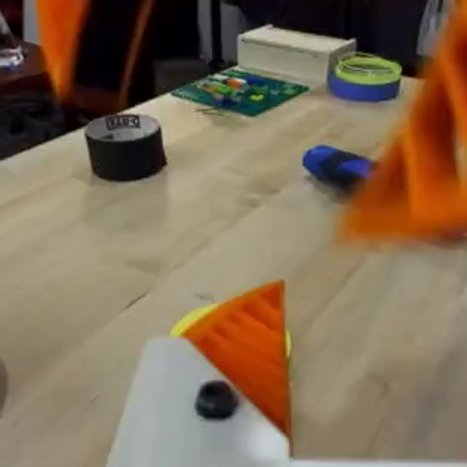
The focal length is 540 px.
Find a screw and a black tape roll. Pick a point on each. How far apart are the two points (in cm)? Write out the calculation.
Screw: pixel (218, 401), depth ≈ 10.7 cm
Black tape roll: pixel (122, 135), depth ≈ 61.0 cm
Offset across the image ≈ 24.8 cm
Depth offset = 61.0 - 10.7 = 50.3 cm
Straight-line distance = √(offset across the image² + depth offset²) = √(24.8² + 50.3²) = 56.1 cm
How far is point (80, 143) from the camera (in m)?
0.697
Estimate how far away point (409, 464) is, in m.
0.085
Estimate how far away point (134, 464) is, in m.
0.095
